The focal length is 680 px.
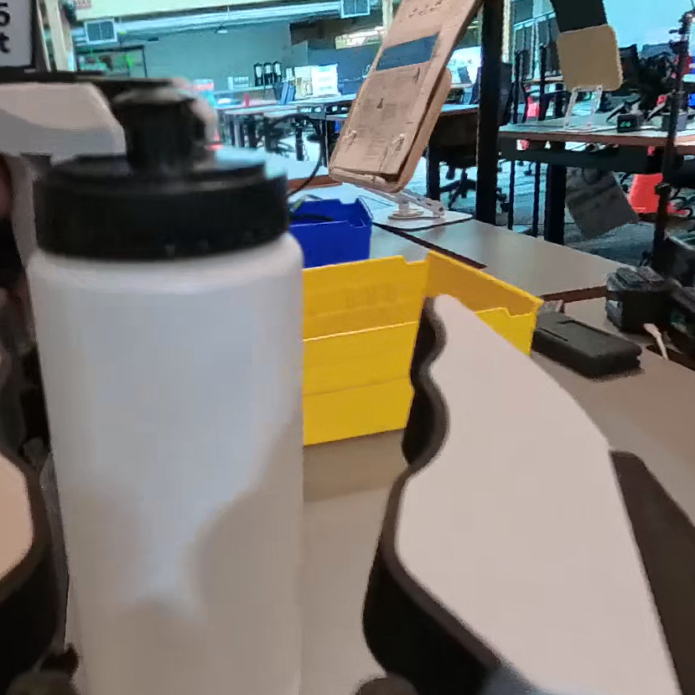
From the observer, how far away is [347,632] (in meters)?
0.392

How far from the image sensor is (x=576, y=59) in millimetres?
2843

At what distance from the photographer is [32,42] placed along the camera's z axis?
10.17 inches

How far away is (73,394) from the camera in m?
0.152

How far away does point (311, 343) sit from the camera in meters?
0.532

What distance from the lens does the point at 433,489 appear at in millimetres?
87

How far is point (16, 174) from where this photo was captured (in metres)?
0.178
